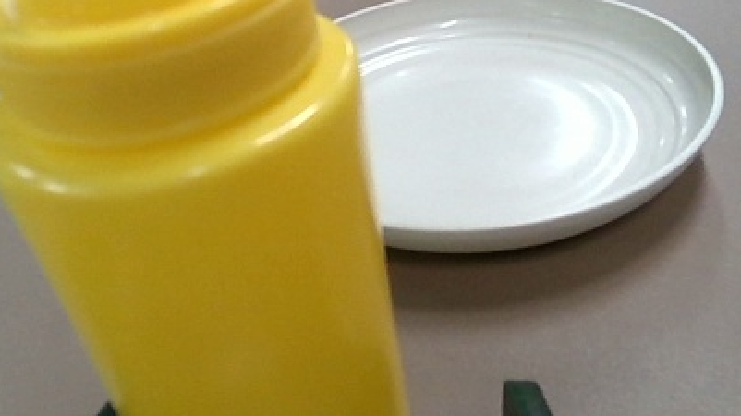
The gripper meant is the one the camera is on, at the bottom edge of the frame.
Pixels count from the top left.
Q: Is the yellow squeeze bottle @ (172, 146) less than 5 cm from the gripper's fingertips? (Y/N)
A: N.
